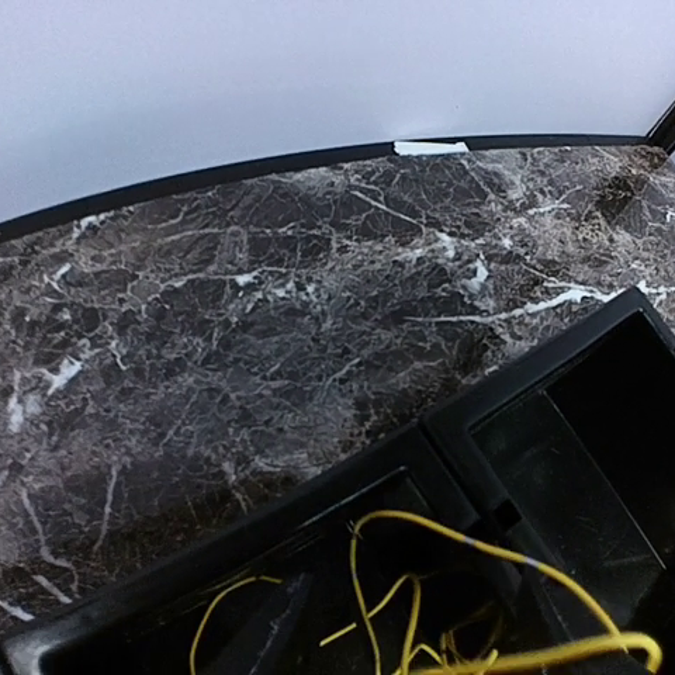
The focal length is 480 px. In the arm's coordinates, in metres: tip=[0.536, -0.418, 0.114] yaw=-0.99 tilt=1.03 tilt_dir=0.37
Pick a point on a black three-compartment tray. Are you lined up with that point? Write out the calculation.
Black three-compartment tray: at (594, 457)
Spot straight below the gripper: (341, 604)
Error right in the image: about 0.125 m
Error up in the image: about 0.069 m
Image right, in the arm's axes = (cos(yaw), sin(yaw)) = (cos(-0.99), sin(-0.99)) = (0.549, -0.836)
Image up, in the arm's axes = (-sin(yaw), cos(yaw)) = (0.836, 0.549)
Move = error right * image right + error up * image up = 0.125 * (0.549, -0.836) + 0.069 * (0.836, 0.549) = (0.126, -0.067) m
Goal = tip + move = (0.536, -0.418) + (0.126, -0.067) = (0.662, -0.485) m
Distance to move = sqrt(0.126^2 + (-0.067)^2) = 0.143 m
Lined up (within 0.02 m)? 0.143 >= 0.02, so no
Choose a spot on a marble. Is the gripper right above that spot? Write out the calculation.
Marble: at (184, 352)
Spot straight below the gripper: (341, 604)
Error right in the image: about -0.076 m
Error up in the image: about 0.096 m
Image right, in the arm's axes = (cos(yaw), sin(yaw)) = (cos(-0.99), sin(-0.99)) = (0.549, -0.836)
Image up, in the arm's axes = (-sin(yaw), cos(yaw)) = (0.836, 0.549)
Move = error right * image right + error up * image up = -0.076 * (0.549, -0.836) + 0.096 * (0.836, 0.549) = (0.039, 0.116) m
Goal = tip + move = (0.536, -0.418) + (0.039, 0.116) = (0.575, -0.302) m
Distance to move = sqrt(0.039^2 + 0.116^2) = 0.122 m
Lined up (within 0.02 m)? 0.122 >= 0.02, so no
